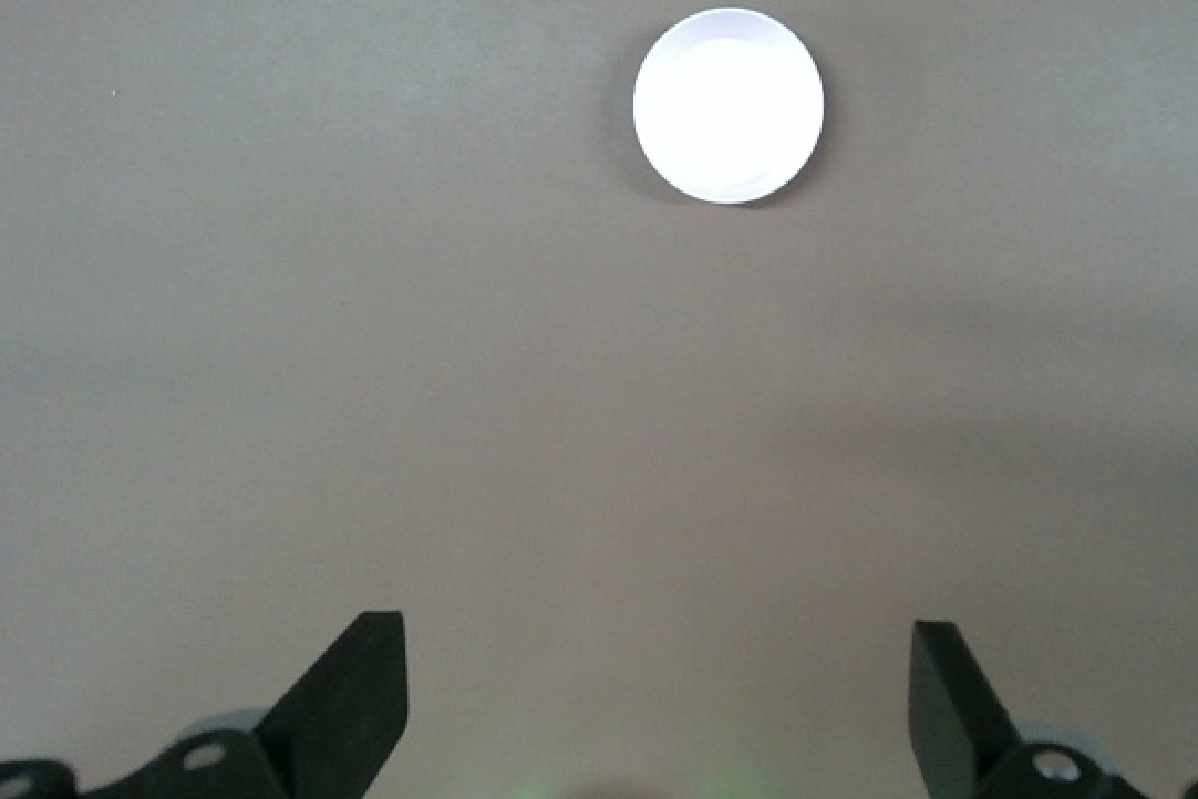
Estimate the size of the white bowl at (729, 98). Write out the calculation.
Real size ≈ 12.5 cm
Edges: (728, 7), (728, 202)
Size in the image = 202 - 7 = 195 px
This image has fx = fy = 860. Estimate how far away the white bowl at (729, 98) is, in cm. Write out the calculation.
Depth = focal length × real size / size in the image = 860 × 12.5 / 195 = 55.1 cm
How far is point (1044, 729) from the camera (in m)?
0.679
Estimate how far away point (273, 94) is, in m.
0.587
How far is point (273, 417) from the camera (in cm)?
63.4
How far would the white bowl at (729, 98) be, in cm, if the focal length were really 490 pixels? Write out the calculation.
Depth = focal length × real size / size in the image = 490 × 12.5 / 195 = 31.4 cm
